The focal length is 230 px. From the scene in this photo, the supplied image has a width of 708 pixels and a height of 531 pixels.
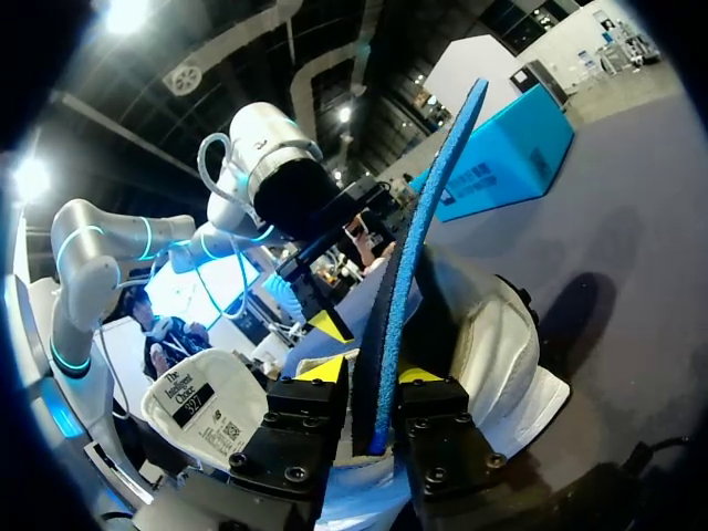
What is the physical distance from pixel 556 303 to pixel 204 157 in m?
0.404

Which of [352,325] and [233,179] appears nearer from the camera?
[233,179]

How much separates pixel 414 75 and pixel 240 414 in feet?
24.776

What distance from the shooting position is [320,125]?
19.942 ft

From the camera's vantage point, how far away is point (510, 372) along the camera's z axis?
0.087 metres

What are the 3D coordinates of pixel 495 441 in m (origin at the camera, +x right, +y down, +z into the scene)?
(0.073, 0.098, 0.093)

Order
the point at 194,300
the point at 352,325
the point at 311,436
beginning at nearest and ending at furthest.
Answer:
the point at 311,436 → the point at 352,325 → the point at 194,300

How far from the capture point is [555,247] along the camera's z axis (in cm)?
19.2

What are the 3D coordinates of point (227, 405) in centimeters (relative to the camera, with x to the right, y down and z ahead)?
(-9.1, 8.6, 11.1)

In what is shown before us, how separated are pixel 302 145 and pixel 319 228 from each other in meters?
0.106

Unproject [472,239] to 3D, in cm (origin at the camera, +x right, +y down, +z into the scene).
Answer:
(18.5, -5.8, 38.6)

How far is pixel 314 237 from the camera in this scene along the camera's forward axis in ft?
0.720

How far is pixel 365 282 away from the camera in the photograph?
76.5 centimetres

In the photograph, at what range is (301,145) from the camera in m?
0.226

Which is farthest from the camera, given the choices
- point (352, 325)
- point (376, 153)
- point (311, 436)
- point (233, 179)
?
point (376, 153)

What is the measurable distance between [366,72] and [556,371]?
768.5 cm

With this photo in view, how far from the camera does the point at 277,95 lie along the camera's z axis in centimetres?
408.2

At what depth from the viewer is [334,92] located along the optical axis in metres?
5.135

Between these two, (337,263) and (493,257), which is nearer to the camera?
(493,257)

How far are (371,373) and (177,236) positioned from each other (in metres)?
0.642

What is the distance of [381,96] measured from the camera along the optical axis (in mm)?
6062

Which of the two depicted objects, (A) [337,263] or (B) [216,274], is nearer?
(B) [216,274]

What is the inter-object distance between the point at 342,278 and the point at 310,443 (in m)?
2.979
